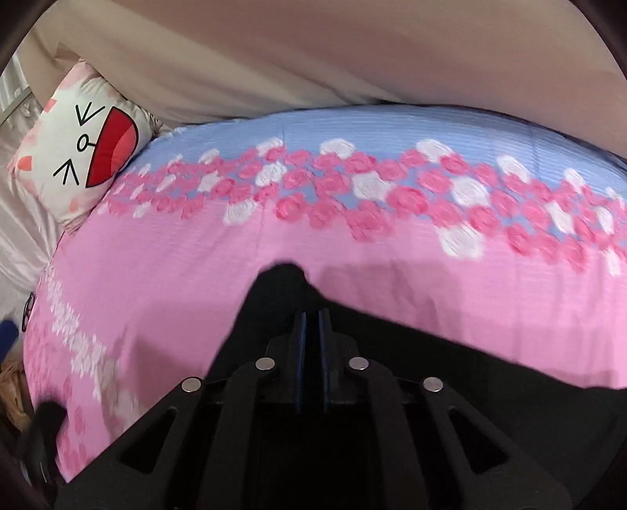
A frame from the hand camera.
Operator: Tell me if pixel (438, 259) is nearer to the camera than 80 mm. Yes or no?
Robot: No.
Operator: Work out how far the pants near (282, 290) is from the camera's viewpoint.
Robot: I'd estimate 158 mm.
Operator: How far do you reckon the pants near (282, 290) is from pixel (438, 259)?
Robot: roughly 106 mm
